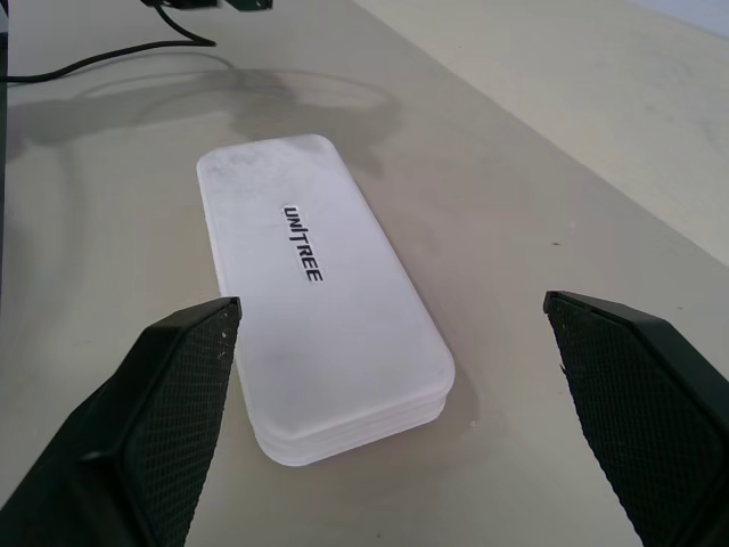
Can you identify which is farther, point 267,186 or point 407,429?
point 267,186

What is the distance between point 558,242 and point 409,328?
0.421 ft

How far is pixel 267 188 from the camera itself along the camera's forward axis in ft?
0.797

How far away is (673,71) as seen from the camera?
464 millimetres

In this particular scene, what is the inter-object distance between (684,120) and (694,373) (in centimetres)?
44.4

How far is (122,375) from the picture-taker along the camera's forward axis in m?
0.065

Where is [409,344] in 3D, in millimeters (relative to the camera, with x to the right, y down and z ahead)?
(20, 28, 179)

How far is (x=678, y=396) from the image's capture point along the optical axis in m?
0.062

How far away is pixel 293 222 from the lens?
0.226m

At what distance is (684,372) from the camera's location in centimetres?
6.4

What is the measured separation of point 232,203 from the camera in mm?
234

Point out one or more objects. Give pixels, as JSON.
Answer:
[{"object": "black cable", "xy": [115, 51]}]

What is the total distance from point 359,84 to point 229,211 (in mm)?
216

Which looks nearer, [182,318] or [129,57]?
[182,318]

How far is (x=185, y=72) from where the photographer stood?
37.8 cm

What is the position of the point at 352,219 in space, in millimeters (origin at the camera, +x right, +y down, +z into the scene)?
(-3, -28, 230)

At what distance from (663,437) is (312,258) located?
0.163 meters
